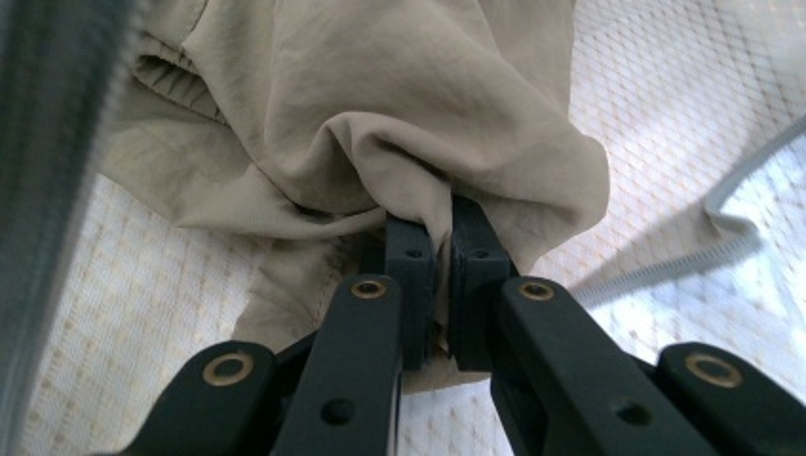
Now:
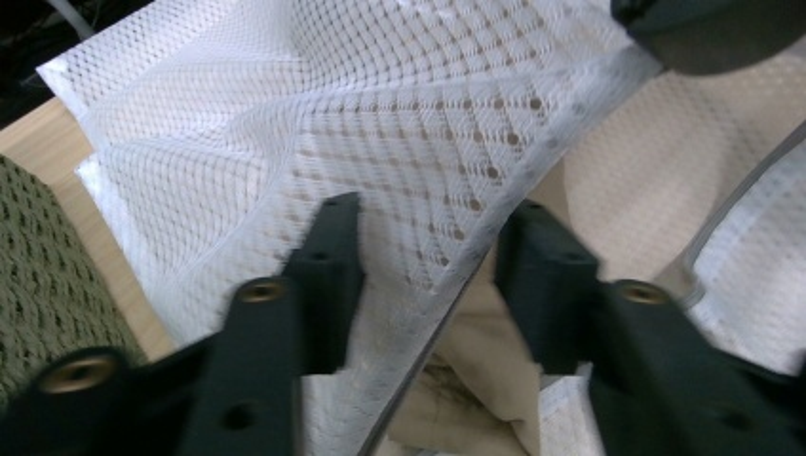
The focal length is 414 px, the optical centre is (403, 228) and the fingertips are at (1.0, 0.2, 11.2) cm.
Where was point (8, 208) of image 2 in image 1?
out of view
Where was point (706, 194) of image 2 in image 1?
[735, 137]
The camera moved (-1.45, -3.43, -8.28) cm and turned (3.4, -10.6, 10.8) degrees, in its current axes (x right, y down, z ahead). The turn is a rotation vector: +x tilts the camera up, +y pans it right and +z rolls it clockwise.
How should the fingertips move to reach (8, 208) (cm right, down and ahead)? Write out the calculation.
In image 1: out of view, so can't triangulate
Estimated depth: about 21.3 cm
Right of the camera: about -20.5 cm
Down from the camera: about -1.1 cm
Offset = (right, down, depth) - fingertips = (-20.5, -1.1, 21.3) - (1.0, 0.2, 11.2) = (-21.5, -1.3, 10.1) cm
Would the fingertips close on that exact spot? no
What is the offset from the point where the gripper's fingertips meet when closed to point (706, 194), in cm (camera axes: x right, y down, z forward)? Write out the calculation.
In image 1: (735, 137)
Lens distortion: small
With the camera's turn undone = (735, 137) rotated by (-3.4, 10.6, -10.8) degrees = (849, 69)
Shift in x = 849 - 706 = 143 px
Pixels from centre = 849 - 403 = 446 px
Depth = (focal length * move right - pixels from centre * move ahead) / shift = (414 * (-1.45) - 446 * (-8.28)) / 143 = (-600.3 - (-3692.88)) / 143 = 3092.58 / 143 = 21.6 cm
Right of the camera: about 16.0 cm
Down from the camera: about -1.8 cm
Offset = (right, down, depth) - fingertips = (16.0, -1.8, 21.6) - (1.0, 0.2, 11.2) = (15.0, -2.0, 10.4) cm
Would the fingertips close on that exact spot? no
